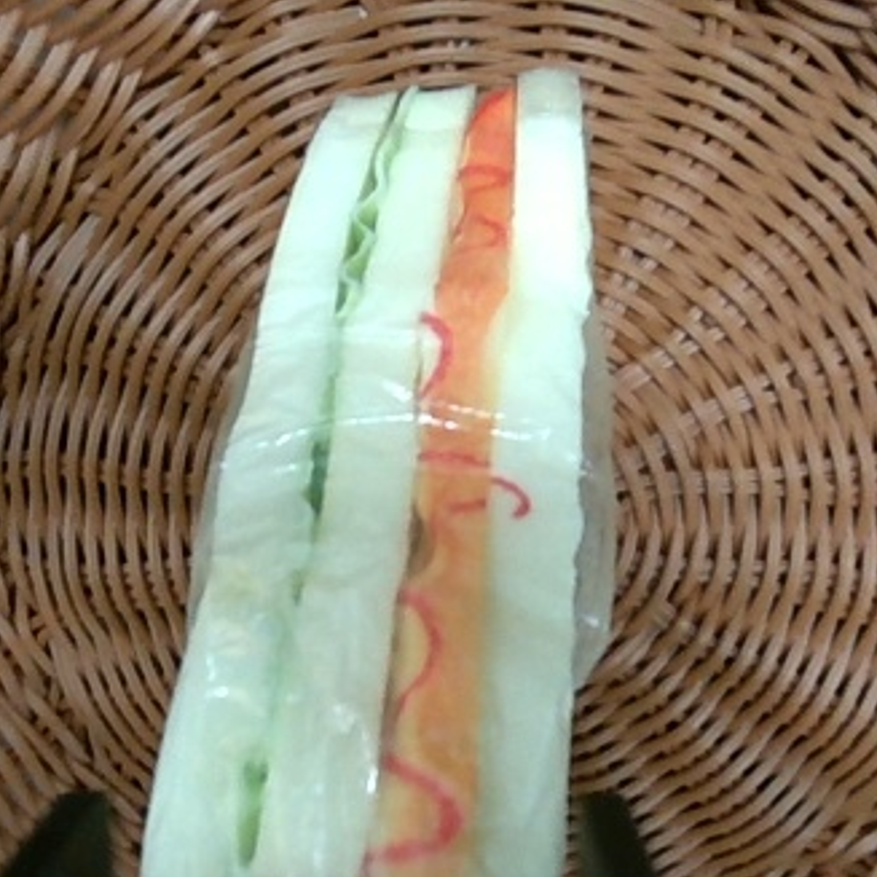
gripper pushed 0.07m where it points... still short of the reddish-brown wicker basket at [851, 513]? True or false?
False
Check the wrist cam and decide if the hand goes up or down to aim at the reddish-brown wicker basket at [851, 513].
up
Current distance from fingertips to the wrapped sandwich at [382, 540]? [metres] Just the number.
0.057
